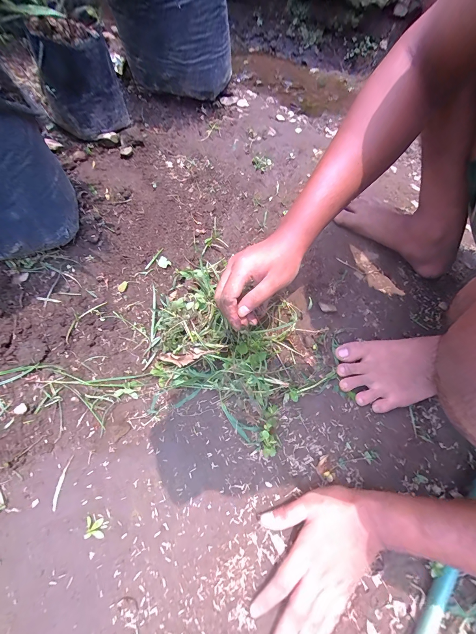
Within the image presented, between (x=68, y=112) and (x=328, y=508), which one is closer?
(x=328, y=508)

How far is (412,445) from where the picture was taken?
0.410 metres

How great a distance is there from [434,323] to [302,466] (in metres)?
0.363

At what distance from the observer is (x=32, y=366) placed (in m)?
0.421

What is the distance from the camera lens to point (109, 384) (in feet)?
1.409

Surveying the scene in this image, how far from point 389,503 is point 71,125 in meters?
0.871

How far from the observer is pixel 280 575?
0.308 m

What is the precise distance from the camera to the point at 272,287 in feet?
1.124

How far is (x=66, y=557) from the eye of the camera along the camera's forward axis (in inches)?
12.77

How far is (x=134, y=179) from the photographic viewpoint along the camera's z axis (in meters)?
0.602

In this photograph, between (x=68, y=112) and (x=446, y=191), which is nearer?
(x=446, y=191)

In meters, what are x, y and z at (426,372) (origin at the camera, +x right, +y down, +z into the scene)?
(0.290, 0.086, 0.418)

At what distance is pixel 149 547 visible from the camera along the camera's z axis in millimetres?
332

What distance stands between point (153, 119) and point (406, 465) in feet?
2.877

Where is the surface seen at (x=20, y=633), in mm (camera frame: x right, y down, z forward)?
(-236, 343, 295)

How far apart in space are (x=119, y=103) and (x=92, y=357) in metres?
0.548

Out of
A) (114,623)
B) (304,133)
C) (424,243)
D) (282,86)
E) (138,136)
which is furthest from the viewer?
(282,86)

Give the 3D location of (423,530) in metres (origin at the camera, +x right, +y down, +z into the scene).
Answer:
(0.189, 0.217, 0.276)

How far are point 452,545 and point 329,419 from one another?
18.1cm

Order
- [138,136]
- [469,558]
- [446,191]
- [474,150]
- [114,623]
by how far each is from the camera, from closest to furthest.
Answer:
[469,558] → [114,623] → [474,150] → [446,191] → [138,136]

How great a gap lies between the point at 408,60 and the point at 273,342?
374mm

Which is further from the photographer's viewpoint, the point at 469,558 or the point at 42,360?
the point at 42,360

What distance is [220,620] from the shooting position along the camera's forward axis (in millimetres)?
307
